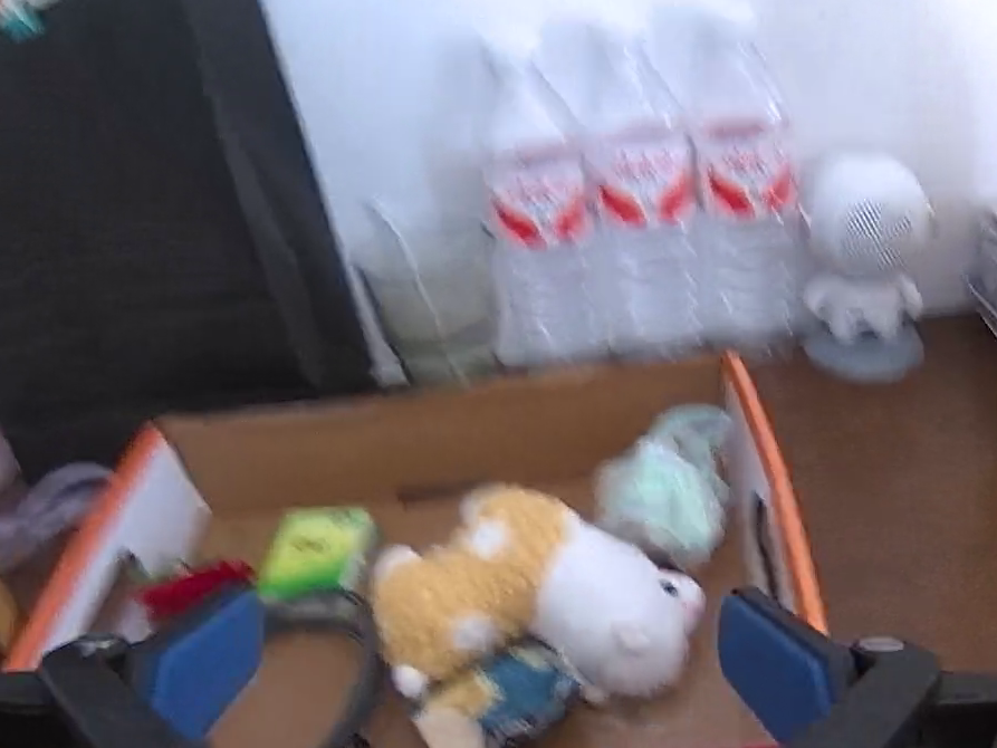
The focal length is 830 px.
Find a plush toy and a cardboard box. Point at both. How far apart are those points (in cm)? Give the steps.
Plush toy: at (523, 565), depth: about 34.5 cm
Cardboard box: at (200, 485), depth: about 48.4 cm
Offset across the image: about 19.2 cm
Depth offset = 48.4 - 34.5 = 13.9 cm
Total distance = sqrt(offset across the image^2 + depth offset^2) = sqrt(19.2^2 + 13.9^2) = 23.7 cm
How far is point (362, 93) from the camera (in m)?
0.50
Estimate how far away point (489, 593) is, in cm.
34.1
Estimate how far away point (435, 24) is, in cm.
46.9
